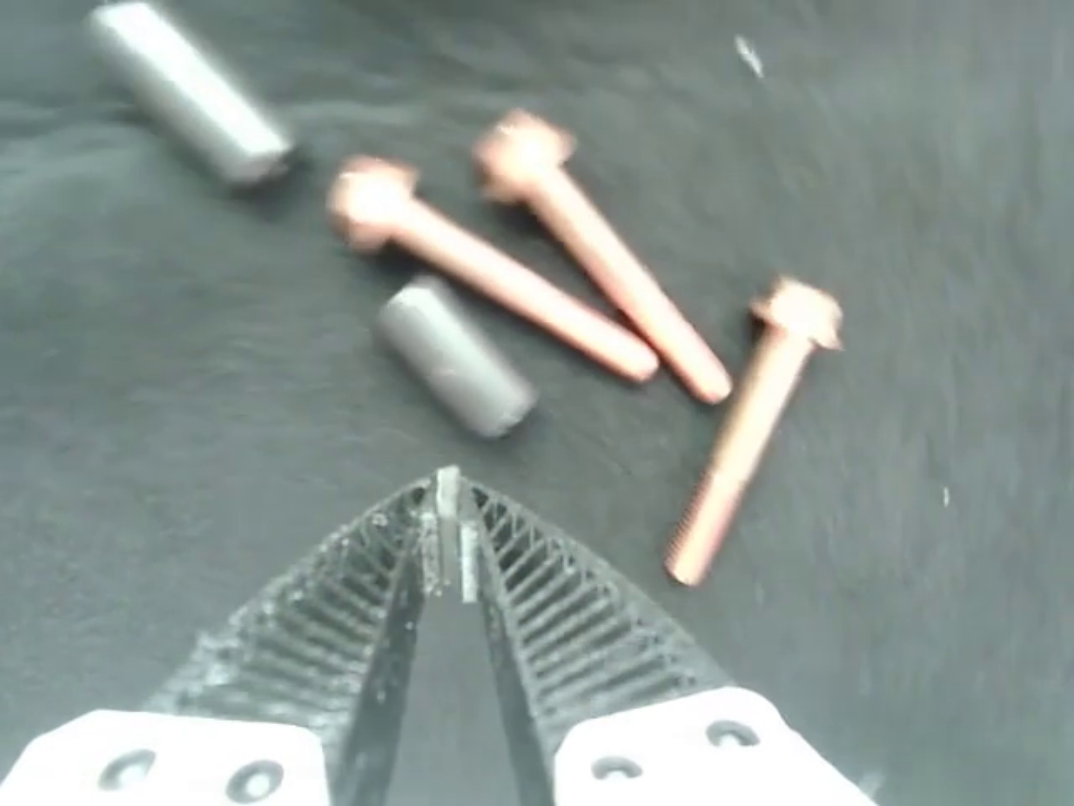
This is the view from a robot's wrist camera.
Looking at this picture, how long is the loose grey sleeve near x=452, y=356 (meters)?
0.039m
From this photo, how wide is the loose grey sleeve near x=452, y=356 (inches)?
0.6in
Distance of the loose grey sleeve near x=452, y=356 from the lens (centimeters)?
15.5cm
